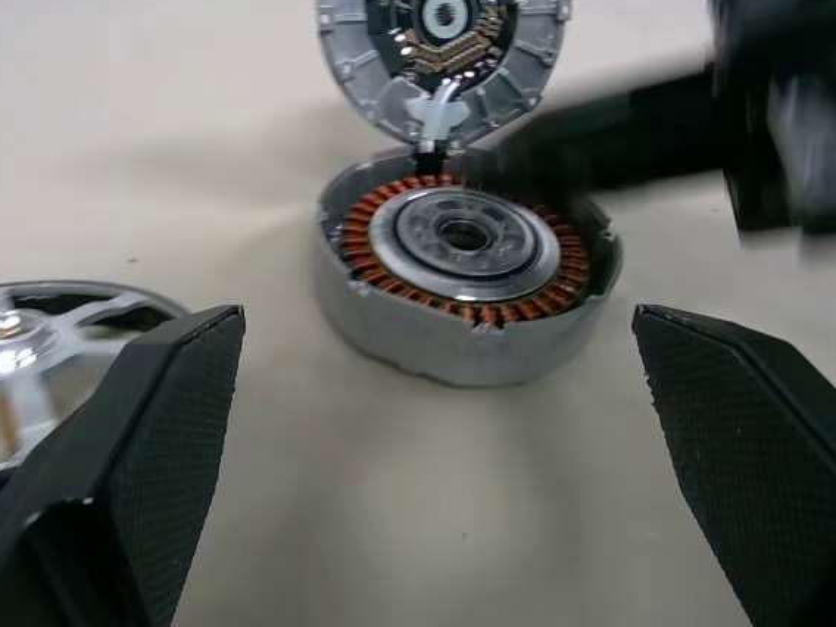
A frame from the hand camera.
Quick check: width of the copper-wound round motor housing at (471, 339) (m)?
0.089 m
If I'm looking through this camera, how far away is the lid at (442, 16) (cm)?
20.4 cm
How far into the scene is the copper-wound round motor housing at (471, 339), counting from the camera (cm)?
15.2 cm
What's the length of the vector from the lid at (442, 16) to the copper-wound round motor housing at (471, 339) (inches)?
4.7 in
